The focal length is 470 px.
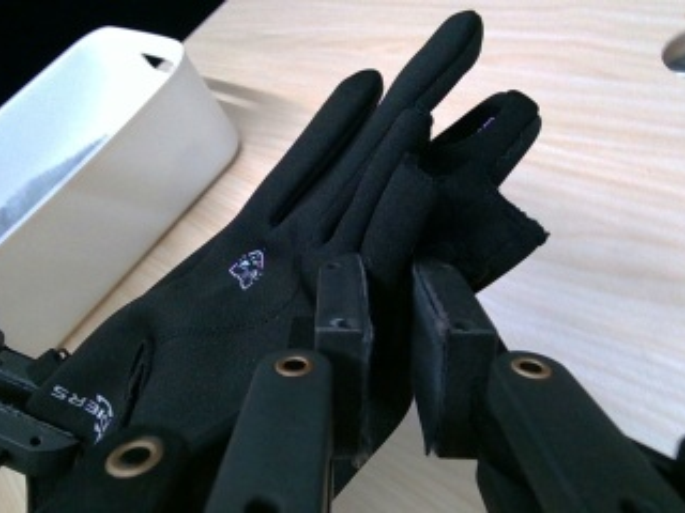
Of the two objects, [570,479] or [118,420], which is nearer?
[570,479]

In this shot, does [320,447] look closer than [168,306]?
Yes

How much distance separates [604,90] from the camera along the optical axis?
29.6cm

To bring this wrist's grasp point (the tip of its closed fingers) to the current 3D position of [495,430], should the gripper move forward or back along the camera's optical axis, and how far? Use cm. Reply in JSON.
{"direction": "back", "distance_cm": 4.9}

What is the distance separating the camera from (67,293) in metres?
0.34

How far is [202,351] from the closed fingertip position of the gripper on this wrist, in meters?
0.06

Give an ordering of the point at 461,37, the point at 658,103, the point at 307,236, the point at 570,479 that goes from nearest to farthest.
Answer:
the point at 570,479 < the point at 461,37 < the point at 307,236 < the point at 658,103

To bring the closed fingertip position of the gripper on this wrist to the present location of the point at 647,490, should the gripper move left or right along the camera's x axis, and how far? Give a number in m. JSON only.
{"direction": "right", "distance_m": 0.024}

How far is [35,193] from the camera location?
0.37 meters

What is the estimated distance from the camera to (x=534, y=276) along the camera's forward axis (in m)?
0.25

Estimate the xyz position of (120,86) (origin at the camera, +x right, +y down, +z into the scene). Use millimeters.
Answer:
(-231, -177, 480)

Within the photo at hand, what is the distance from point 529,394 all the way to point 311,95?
0.40m

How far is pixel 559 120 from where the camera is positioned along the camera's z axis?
296mm

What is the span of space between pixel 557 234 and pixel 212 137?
0.875 feet

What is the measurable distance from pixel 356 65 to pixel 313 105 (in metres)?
0.06

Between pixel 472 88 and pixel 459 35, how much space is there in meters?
0.25

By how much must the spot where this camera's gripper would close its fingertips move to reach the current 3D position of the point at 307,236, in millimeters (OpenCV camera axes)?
(-18, -12, 22)

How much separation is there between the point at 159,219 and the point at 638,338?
0.33 metres

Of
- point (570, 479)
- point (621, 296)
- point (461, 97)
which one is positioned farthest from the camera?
point (461, 97)

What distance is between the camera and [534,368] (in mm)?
70

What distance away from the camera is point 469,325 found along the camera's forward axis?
0.238 ft

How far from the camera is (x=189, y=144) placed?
360mm

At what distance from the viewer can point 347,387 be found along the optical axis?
7.5 cm

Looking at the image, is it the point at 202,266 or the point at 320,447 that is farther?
the point at 202,266

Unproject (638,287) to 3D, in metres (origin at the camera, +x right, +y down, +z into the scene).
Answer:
(0.142, 0.015, 0.223)

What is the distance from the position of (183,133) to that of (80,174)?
8.0cm

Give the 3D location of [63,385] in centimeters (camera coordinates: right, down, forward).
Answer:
(-8.7, 4.0, 14.3)
